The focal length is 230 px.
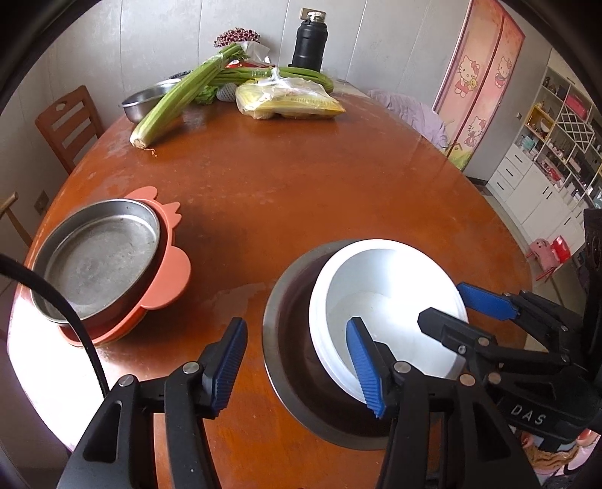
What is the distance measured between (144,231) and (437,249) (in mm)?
319

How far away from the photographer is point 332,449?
0.401ft

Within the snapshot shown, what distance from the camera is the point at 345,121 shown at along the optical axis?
0.441 meters

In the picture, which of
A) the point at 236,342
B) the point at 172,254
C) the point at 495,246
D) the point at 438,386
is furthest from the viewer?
the point at 495,246

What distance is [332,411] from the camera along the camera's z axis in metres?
0.104

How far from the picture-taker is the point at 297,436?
0.126 metres

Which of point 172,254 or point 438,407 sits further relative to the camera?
point 172,254

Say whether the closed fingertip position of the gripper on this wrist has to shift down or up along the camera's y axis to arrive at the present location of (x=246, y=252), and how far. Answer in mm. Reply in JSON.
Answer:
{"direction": "up", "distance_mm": 44}

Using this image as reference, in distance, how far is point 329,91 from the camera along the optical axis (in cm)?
56.1

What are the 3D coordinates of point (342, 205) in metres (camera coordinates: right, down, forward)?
(0.051, -0.068, 0.263)

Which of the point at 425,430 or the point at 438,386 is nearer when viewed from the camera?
the point at 425,430

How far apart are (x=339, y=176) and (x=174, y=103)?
0.321 metres

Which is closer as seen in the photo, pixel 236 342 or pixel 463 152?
pixel 236 342

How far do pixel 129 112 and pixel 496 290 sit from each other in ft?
2.413

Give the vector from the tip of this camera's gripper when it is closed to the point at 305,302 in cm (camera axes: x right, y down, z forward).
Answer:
(0.5, -1.1, 1.2)

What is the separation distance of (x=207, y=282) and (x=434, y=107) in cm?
185.9

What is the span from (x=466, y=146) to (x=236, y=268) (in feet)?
7.843

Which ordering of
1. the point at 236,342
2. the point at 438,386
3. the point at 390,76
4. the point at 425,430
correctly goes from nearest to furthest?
1. the point at 425,430
2. the point at 438,386
3. the point at 236,342
4. the point at 390,76

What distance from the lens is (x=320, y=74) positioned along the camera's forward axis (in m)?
0.519

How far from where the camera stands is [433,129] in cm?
101.9

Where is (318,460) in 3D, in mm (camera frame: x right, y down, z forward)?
(14, 136, 116)

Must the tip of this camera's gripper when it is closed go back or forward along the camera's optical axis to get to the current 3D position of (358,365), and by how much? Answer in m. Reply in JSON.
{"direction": "back", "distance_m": 0.040}

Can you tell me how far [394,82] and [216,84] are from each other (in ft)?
3.972

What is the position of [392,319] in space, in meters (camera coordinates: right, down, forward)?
(0.070, 0.042, 0.159)

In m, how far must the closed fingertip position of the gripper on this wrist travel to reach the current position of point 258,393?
0.063

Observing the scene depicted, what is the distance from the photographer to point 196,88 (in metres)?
0.329

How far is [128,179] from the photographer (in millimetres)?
247
